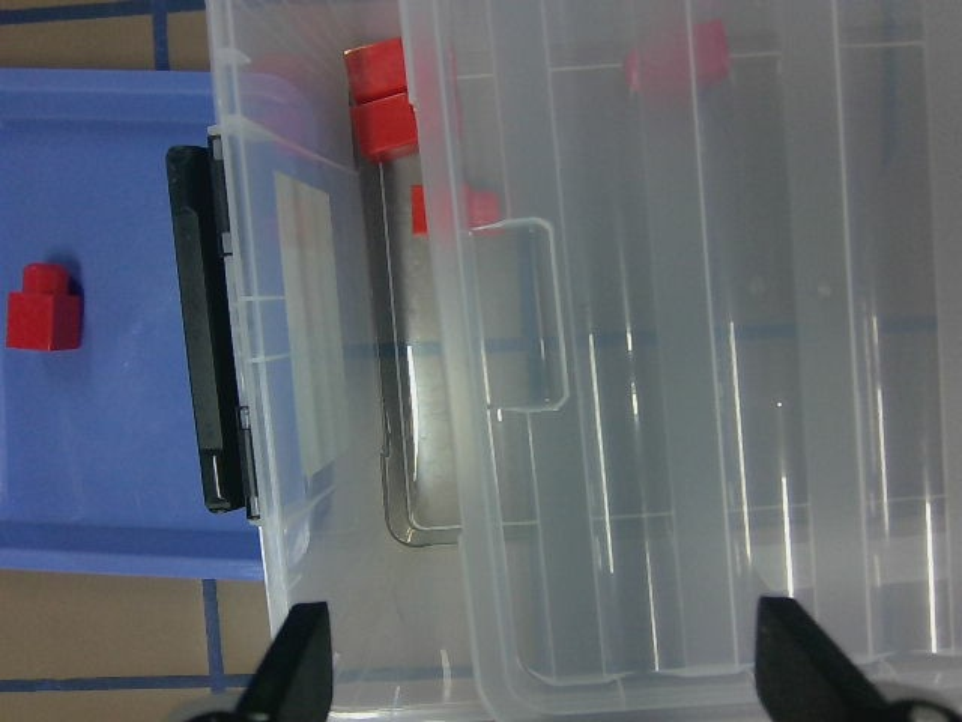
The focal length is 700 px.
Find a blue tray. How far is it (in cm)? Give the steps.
Location: (98, 447)
Edges: (130, 72), (130, 572)
Size in pixels = 572 - 72 = 500 px
Physical size: about 33.1 cm
Depth = focal length * physical size / size in pixels = 700 * 33.1 / 500 = 46.3 cm
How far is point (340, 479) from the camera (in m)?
0.40
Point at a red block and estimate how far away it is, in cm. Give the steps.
Location: (41, 312)
Edges: (43, 263), (43, 349)
Size in pixels = 349 - 263 = 86 px
Physical size: about 5.7 cm
Depth = focal length * physical size / size in pixels = 700 * 5.7 / 86 = 46.4 cm
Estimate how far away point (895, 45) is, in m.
0.45
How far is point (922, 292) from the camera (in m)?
0.46
